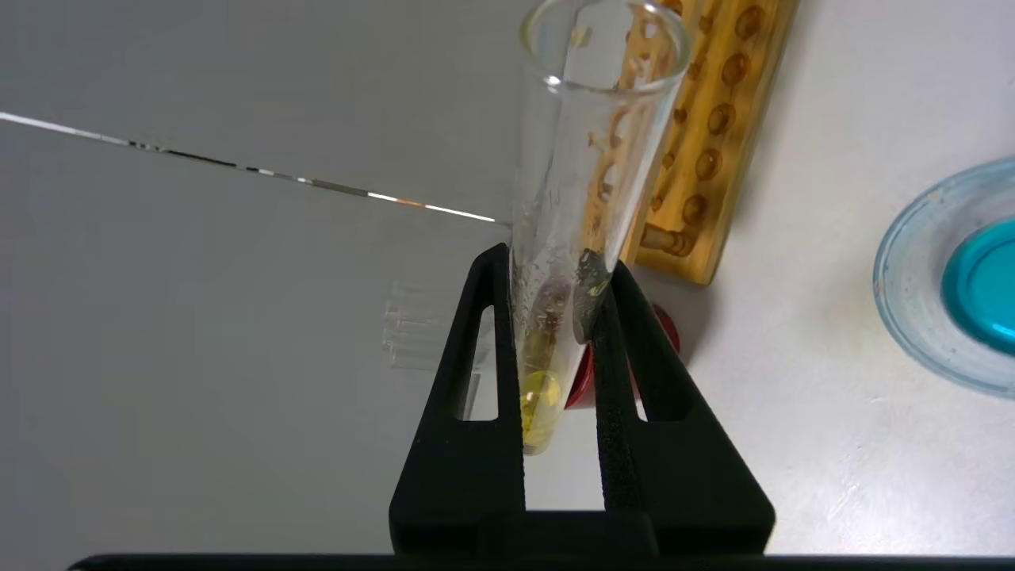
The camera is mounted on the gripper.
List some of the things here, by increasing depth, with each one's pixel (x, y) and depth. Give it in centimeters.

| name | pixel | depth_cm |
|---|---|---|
| turquoise round lid | [978, 281] | 22.4 |
| clear glass bowl | [944, 309] | 23.2 |

